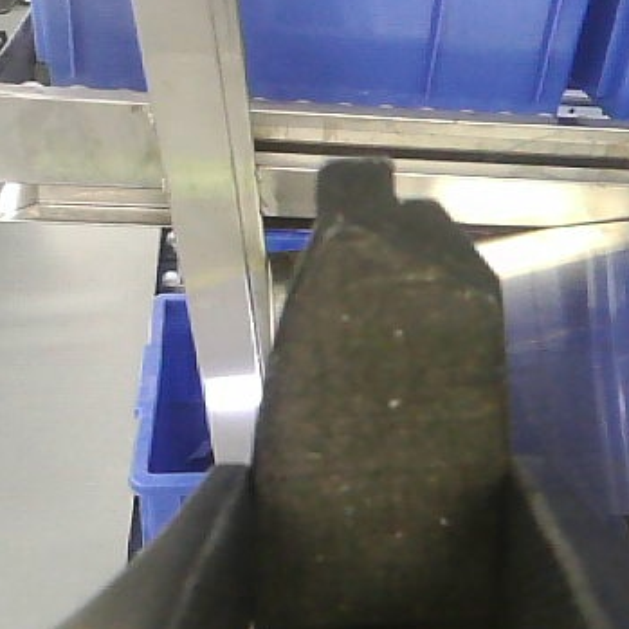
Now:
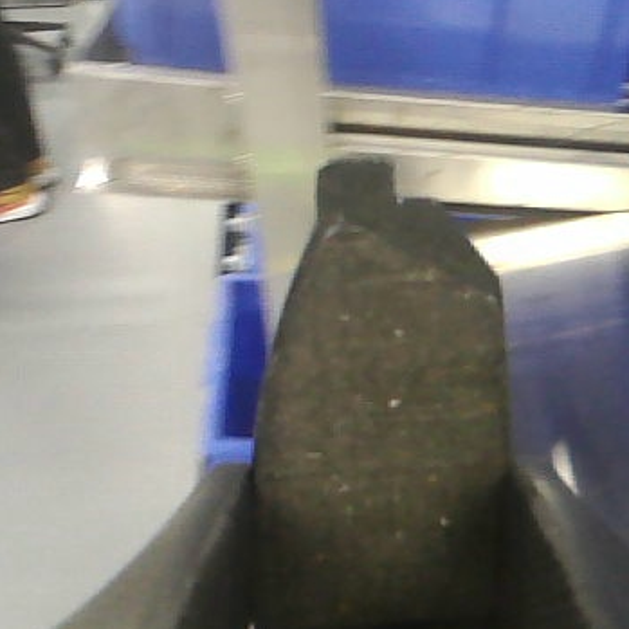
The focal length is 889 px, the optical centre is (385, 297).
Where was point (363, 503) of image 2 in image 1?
moved
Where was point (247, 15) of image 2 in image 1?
[161, 29]
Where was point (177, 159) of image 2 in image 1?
[95, 181]
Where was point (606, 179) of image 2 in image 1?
[545, 193]
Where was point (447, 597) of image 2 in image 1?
moved
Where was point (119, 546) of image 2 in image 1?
[61, 578]
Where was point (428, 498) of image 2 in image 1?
moved
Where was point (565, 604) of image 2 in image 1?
on the gripper
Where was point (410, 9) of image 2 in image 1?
[339, 20]
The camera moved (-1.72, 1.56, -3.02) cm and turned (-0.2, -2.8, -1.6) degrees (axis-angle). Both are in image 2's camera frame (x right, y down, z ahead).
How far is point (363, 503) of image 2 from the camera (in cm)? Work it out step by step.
In image 1: it moved, so can't triangulate
Depth by eye ≈ 11.2 cm
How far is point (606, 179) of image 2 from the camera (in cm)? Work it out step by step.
In image 1: (545, 193)
Lens distortion: small
Corrected for the turn = (545, 193) rotated by (0.2, 2.8, 1.6) degrees = (593, 194)
Shift in y = 194 − 179 = 15 px
Pixels from centre = 194 − 297 = -103 px
Depth = (focal length × move down − pixels from centre × move ahead) ÷ shift = (889 × 1.56 − (-103) × (-3.02)) ÷ 15 = (1386.84 − 311.06) ÷ 15 = 1075.78 ÷ 15 = 71.7 cm
